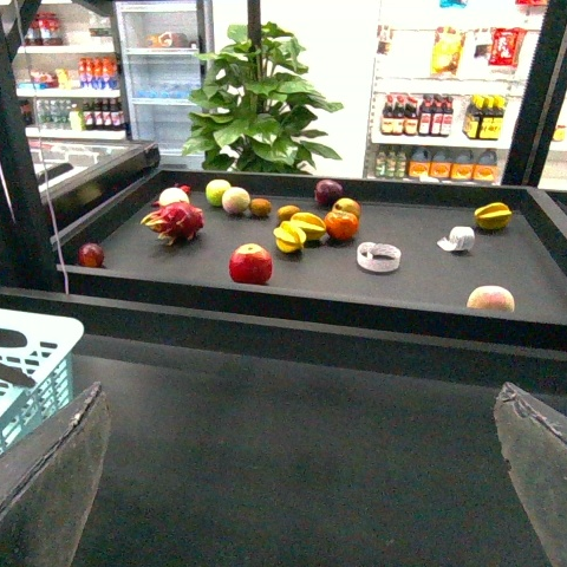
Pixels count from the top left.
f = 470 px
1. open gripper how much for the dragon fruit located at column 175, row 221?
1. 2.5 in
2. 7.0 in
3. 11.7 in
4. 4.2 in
4
